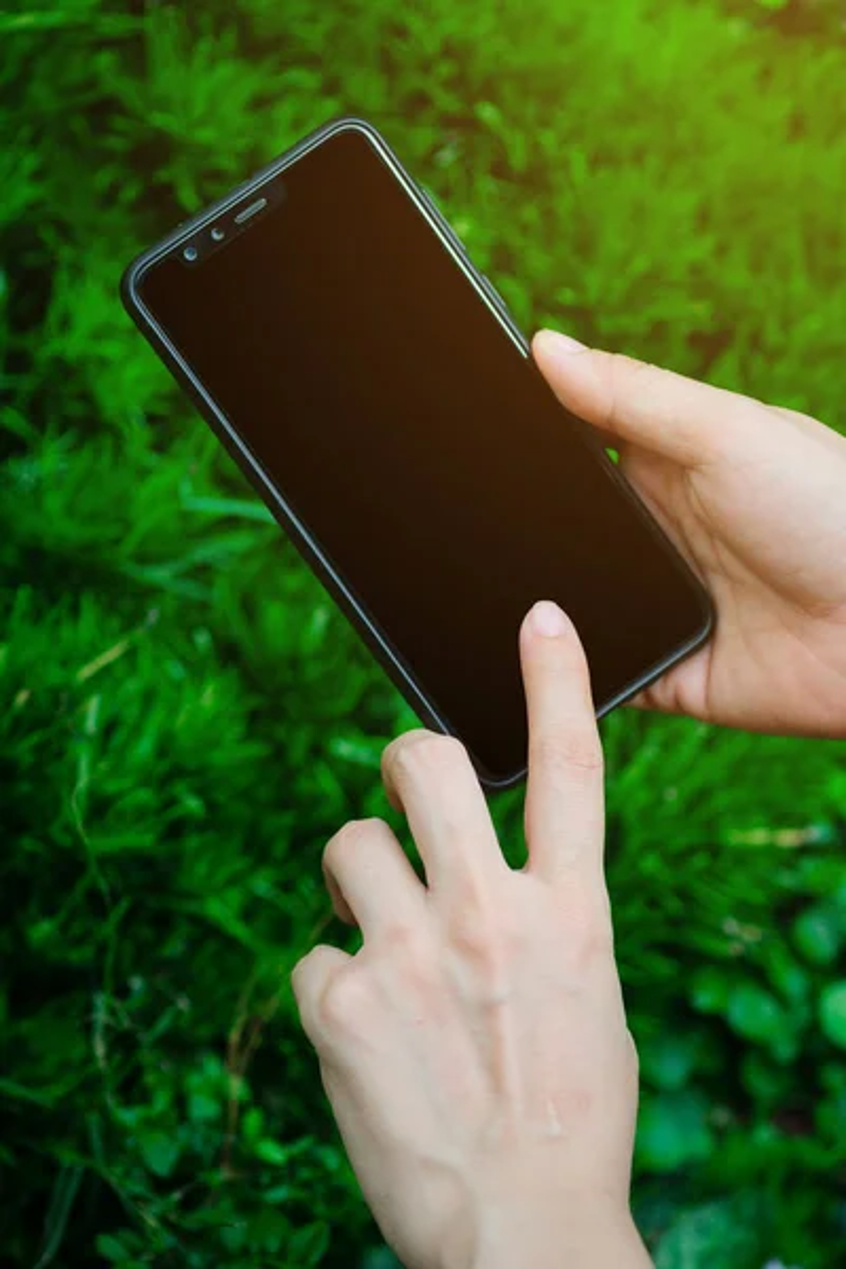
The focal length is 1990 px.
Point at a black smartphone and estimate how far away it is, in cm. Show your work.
Pixel: (413, 436)
Opposite edges: (229, 195), (610, 703)
Span in pixels = √((610 − 229)² + (703 − 195)²) = 635 px
Physical span ≈ 15.2 cm
Distance from the camera = focal length × physical span ÷ span in pixels = 1990 × 15.2 ÷ 635 = 47.6 cm
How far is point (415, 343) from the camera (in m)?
0.475
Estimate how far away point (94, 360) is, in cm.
55.8
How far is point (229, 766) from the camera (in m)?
0.532
